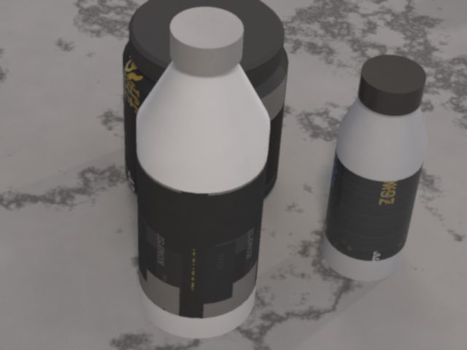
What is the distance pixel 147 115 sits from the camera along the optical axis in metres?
0.468

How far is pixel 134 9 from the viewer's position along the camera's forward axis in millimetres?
744

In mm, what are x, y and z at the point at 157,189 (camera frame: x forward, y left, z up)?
(476, 33, -6)

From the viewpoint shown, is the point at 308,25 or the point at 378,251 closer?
the point at 378,251

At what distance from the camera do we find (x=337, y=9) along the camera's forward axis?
0.756m

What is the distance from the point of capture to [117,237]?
0.581 metres

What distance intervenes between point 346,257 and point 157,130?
14.6cm

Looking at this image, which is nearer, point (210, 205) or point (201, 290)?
point (210, 205)

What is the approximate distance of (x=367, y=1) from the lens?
2.510 feet

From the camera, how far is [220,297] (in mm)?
516

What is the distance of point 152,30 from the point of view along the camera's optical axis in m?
0.549

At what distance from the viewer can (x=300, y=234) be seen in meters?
0.590

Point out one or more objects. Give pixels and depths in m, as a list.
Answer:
- bottle (201, 181): 0.464 m

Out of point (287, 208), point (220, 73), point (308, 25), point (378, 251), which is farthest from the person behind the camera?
point (308, 25)

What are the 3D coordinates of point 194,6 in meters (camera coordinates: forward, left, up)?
(0.568, 0.020, 0.087)

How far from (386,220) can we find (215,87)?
0.134 m

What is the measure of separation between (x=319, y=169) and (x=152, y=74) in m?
0.136

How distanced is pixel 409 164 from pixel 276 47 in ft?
0.294
